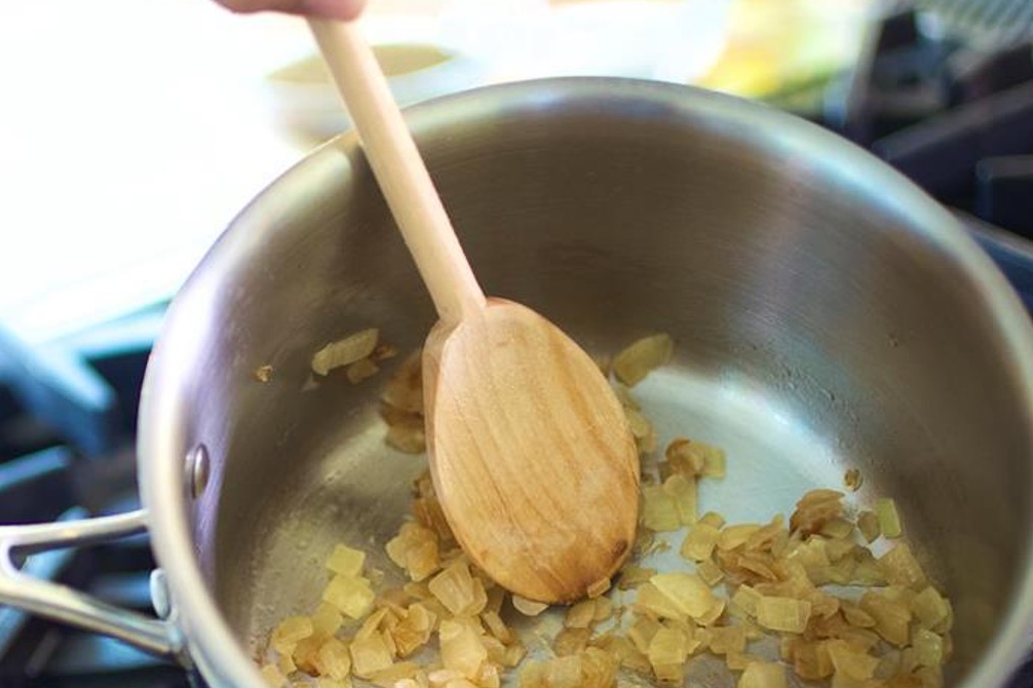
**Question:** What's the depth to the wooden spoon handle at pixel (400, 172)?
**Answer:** 60.0 centimetres

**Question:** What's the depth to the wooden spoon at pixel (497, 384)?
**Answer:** 63.8 centimetres

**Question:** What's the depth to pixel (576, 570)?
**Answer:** 65.2 centimetres

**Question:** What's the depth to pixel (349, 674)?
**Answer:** 64.4 centimetres

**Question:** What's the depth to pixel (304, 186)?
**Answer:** 61.1 centimetres

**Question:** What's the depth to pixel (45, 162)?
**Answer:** 94.6 centimetres

